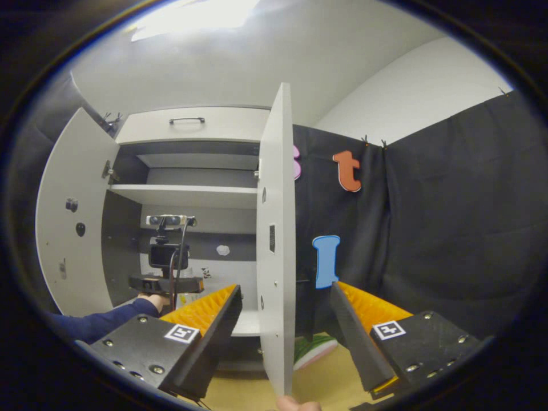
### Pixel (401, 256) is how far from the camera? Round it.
About 80 cm from the camera.

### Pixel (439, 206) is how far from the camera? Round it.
About 62 cm from the camera.

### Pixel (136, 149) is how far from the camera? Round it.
About 47 cm from the camera.

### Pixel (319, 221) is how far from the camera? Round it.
About 91 cm from the camera.

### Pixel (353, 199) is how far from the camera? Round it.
About 96 cm from the camera.

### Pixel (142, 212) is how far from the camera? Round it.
About 66 cm from the camera.

